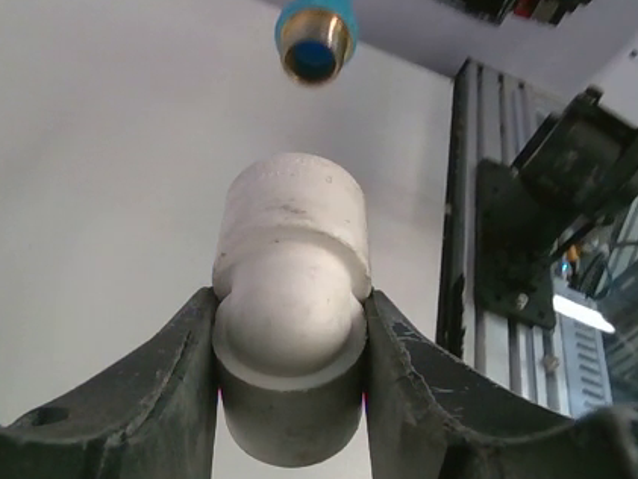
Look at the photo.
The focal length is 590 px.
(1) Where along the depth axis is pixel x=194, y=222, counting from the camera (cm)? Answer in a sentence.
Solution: Relative to the camera, pixel x=194, y=222 sits at a depth of 44.7 centimetres.
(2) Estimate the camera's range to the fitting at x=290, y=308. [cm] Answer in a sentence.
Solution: The camera sees the fitting at x=290, y=308 at a depth of 11.5 centimetres.
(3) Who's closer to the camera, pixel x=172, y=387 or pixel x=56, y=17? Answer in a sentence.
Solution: Out of pixel x=172, y=387 and pixel x=56, y=17, closest to the camera is pixel x=172, y=387.
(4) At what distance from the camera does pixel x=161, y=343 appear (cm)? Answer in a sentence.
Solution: In camera coordinates, pixel x=161, y=343 has a depth of 10.7 centimetres.
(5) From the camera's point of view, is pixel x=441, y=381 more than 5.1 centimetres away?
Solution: yes
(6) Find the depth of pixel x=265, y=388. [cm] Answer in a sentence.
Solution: From the lens, pixel x=265, y=388 is about 11.5 centimetres away.
